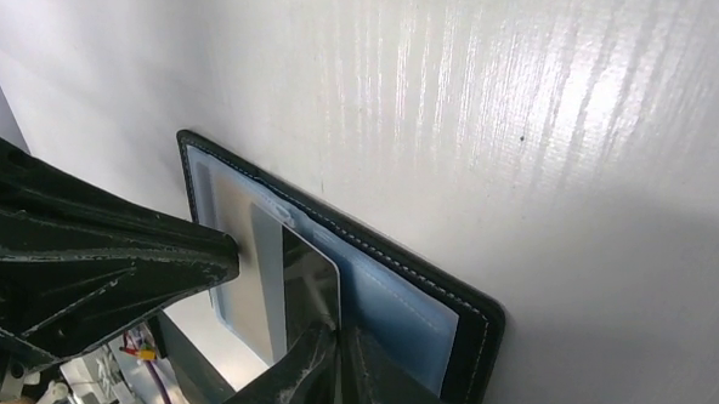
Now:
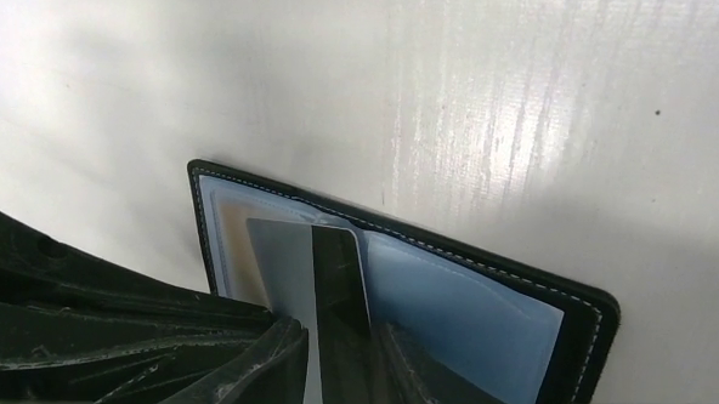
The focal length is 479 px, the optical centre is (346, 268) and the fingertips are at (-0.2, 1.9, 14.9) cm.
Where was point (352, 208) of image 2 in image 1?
[302, 194]
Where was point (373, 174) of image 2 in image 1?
[314, 164]
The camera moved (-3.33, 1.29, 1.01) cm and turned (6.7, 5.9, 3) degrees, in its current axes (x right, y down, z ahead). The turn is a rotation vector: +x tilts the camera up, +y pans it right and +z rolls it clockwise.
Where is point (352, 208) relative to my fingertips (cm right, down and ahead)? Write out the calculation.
Match in image 1: (302, 194)
Lens distortion: small
Corrected for the turn = (302, 194) rotated by (-6.7, -5.9, -3) degrees = (250, 254)
Shift in x = 250 - 352 = -102 px
Pixels from centre = 250 - 346 = -96 px
Depth = (focal length * move right - pixels from centre * move ahead) / shift = (479 * (-3.33) - (-96) * 1.01) / (-102) = (-1595.07 - (-96.96)) / (-102) = -1498.11 / (-102) = 14.7 cm
Right of the camera = (x - centre x) * depth / focal length = (352 - 346) * 14.7 / 479 = 0.2 cm
Down from the camera = (y - centre y) * depth / focal length = (208 - 268) * 14.7 / 479 = -1.8 cm
From the fingertips = (right, down, depth) - fingertips = (0.2, -1.8, 14.7) - (-0.2, 1.9, 14.9) = (0.4, -3.7, -0.2) cm
Would the fingertips close on that exact spot? no
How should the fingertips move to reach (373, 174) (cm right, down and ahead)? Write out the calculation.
Match in image 1: (314, 164)
Lens distortion: small
Corrected for the turn = (314, 164) rotated by (-6.7, -5.9, -3) degrees = (261, 224)
Shift in x = 261 - 373 = -112 px
Pixels from centre = 261 - 346 = -85 px
Depth = (focal length * move right - pixels from centre * move ahead) / shift = (479 * (-3.33) - (-85) * 1.01) / (-112) = (-1595.07 - (-85.85)) / (-112) = -1509.22 / (-112) = 13.5 cm
Right of the camera = (x - centre x) * depth / focal length = (373 - 346) * 13.5 / 479 = 0.8 cm
Down from the camera = (y - centre y) * depth / focal length = (174 - 268) * 13.5 / 479 = -2.6 cm
From the fingertips = (right, down, depth) - fingertips = (0.8, -2.6, 13.5) - (-0.2, 1.9, 14.9) = (1.0, -4.5, -1.4) cm
Would the fingertips close on that exact spot? no
